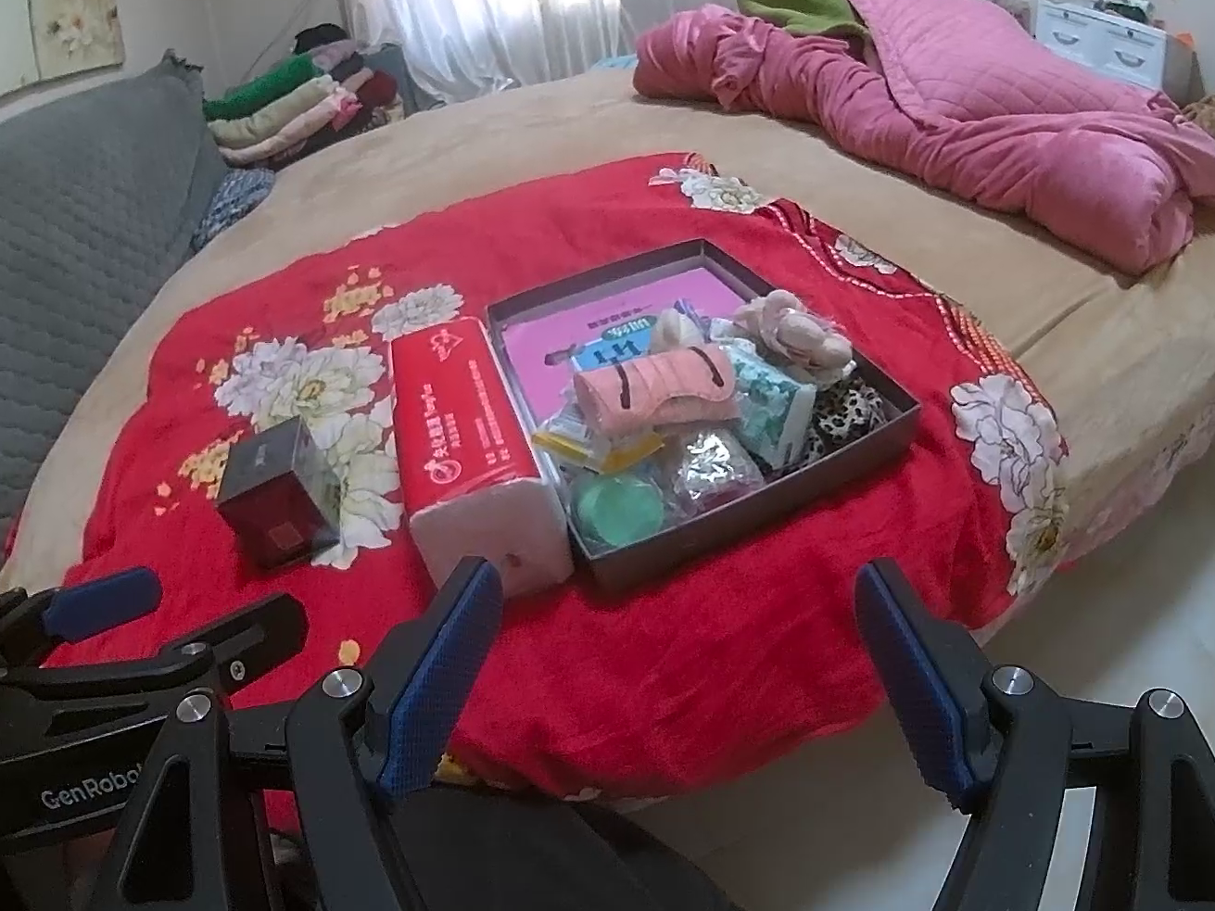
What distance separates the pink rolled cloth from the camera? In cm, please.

30.5 cm

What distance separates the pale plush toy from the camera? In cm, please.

34.0 cm

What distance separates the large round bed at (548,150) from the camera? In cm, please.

98.3 cm

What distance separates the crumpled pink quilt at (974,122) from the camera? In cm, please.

62.6 cm

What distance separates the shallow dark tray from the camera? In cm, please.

33.7 cm

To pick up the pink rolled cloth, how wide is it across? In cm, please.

4.1 cm

